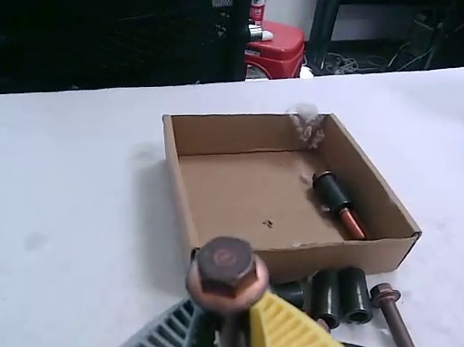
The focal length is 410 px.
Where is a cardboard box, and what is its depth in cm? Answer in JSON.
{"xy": [241, 168], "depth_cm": 39.1}
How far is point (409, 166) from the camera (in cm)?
42.2
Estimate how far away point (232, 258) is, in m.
0.11
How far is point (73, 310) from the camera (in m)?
0.25
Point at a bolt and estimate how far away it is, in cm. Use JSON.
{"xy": [385, 296], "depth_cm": 28.3}
